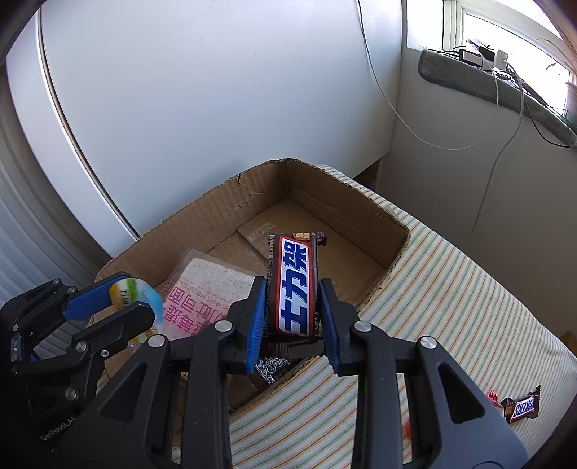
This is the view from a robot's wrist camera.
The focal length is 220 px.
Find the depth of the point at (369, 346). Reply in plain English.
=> From the lens, the point at (369, 346) is about 6.5 cm away.
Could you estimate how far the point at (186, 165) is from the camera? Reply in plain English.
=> The point at (186, 165) has a depth from the camera of 21.9 cm.
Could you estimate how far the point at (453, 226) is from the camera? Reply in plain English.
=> From the viewpoint of this photo, the point at (453, 226) is 49.8 cm away.
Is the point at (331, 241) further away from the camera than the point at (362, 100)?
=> no
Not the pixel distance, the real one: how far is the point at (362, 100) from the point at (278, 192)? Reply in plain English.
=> Measured in 3D, the distance from the point at (362, 100) to the point at (278, 192) is 27.6 cm.
